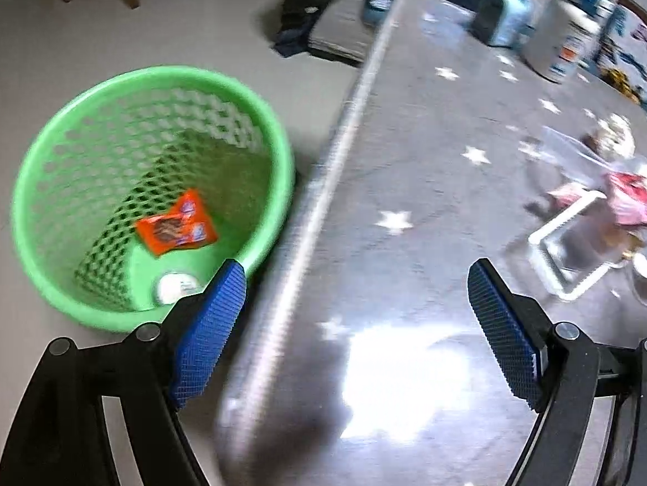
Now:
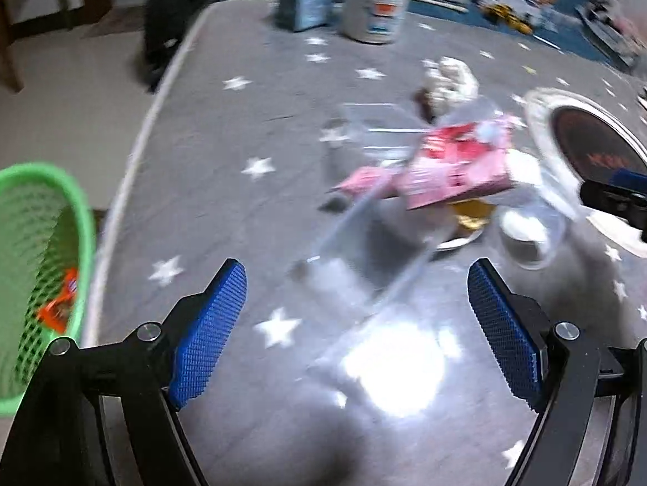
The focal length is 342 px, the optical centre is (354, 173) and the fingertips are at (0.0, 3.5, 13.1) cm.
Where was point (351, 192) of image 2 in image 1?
[554, 201]
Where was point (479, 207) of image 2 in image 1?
[636, 242]
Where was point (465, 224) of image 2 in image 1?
[623, 253]
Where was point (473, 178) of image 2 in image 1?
out of view
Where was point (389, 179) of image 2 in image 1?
[594, 198]
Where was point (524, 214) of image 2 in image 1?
out of view
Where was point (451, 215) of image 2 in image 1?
[627, 239]
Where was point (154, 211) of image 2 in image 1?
[382, 163]
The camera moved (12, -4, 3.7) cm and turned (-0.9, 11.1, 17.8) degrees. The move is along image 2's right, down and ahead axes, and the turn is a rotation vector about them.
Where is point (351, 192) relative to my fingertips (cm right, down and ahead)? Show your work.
In image 1: (554, 201)
Lens distortion: too large to triangulate
Estimated depth ~ 24.0 cm
Right of the camera = (x - centre x) * depth / focal length = (351 - 354) * 24.0 / 342 = -0.2 cm
Down from the camera = (y - centre y) * depth / focal length = (192 - 173) * 24.0 / 342 = 1.3 cm
Offset = (right, down, depth) - fingertips = (-0.2, 1.3, 24.0) - (0.0, 3.5, 13.1) = (-0.2, -2.2, 10.9) cm
Between the fingers? no
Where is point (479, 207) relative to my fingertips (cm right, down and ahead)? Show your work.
In image 1: (636, 242)
Lens distortion: too large to triangulate
Estimated depth ~ 24.3 cm
Right of the camera ~ 9.4 cm
Down from the camera ~ 2.5 cm
Offset = (right, down, depth) - fingertips = (9.4, 2.5, 24.3) - (0.0, 3.5, 13.1) = (9.4, -1.0, 11.2) cm
Between the fingers? no
